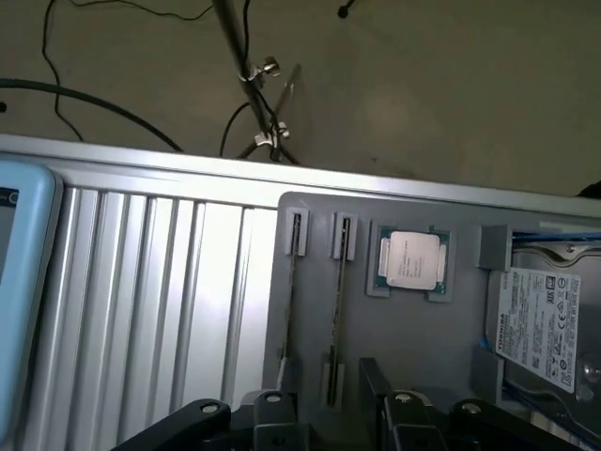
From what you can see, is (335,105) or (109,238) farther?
(335,105)

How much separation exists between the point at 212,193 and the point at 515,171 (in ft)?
3.827

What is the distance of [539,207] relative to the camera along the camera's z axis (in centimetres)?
29.8

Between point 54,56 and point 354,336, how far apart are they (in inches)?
55.42

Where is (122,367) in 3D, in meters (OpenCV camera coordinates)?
(-0.143, 0.111, 0.296)

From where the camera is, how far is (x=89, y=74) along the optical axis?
119.9 centimetres

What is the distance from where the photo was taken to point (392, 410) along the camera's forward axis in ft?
0.305

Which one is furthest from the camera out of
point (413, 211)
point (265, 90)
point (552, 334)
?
point (265, 90)

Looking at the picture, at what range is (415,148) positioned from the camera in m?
1.178

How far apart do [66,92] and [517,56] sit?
4.390 ft

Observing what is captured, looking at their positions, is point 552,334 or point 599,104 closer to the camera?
point 552,334

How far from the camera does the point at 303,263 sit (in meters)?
0.289

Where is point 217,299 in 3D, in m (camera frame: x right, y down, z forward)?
(-0.067, 0.056, 0.299)

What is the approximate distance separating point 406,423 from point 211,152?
117.3 cm

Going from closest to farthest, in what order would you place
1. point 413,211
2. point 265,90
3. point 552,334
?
point 552,334 → point 413,211 → point 265,90

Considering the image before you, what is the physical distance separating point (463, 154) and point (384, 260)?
1.044m

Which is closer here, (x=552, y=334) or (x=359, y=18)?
(x=552, y=334)

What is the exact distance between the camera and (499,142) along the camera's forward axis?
46.46 inches

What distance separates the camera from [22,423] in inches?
11.52

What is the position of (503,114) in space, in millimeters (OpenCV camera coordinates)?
(662, -375, 1188)

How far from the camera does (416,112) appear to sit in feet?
3.891

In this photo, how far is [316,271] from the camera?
28.8cm

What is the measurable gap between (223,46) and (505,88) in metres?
0.931
